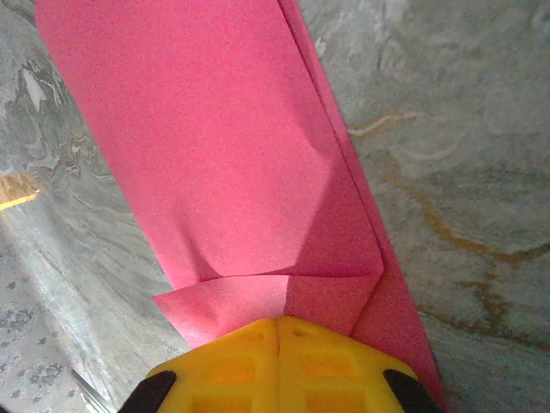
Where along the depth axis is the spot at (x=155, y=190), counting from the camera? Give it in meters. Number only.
0.112
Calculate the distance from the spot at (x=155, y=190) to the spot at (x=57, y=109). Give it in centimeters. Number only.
7.5
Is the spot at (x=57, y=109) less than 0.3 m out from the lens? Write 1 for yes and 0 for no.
1
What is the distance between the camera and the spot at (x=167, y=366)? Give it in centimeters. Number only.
6.7
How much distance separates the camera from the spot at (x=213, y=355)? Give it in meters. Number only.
0.071
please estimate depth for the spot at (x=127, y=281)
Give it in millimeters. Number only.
172
